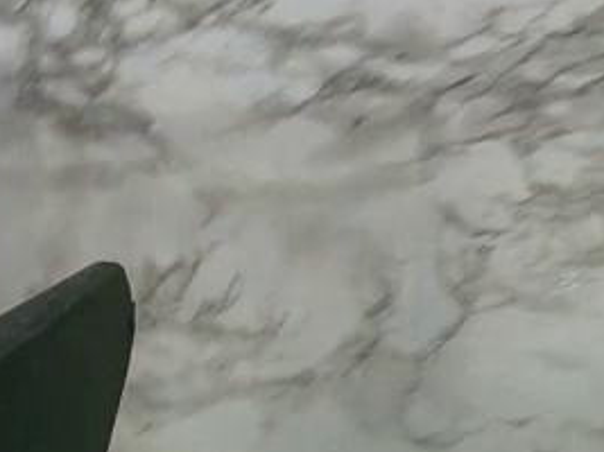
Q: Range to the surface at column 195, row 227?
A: From the viewpoint of this photo, the surface at column 195, row 227 is 44.6 centimeters away.
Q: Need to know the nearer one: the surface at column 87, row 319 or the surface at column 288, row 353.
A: Looking at the surface at column 87, row 319 and the surface at column 288, row 353, the camera sits closer to the surface at column 87, row 319.
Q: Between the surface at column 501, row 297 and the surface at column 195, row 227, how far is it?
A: As the crow flies, the surface at column 195, row 227 to the surface at column 501, row 297 is 15.9 centimeters.
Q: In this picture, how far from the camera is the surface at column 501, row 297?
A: In camera coordinates, the surface at column 501, row 297 has a depth of 36.6 centimeters.
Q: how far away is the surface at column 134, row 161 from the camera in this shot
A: The camera's distance to the surface at column 134, row 161 comes out to 46.9 centimeters.
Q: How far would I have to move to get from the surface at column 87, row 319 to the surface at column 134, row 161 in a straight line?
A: Straight-line distance, the surface at column 87, row 319 to the surface at column 134, row 161: 34.2 centimeters.
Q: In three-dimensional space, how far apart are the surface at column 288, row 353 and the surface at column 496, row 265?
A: The direct distance between the surface at column 288, row 353 and the surface at column 496, row 265 works out to 10.6 centimeters.
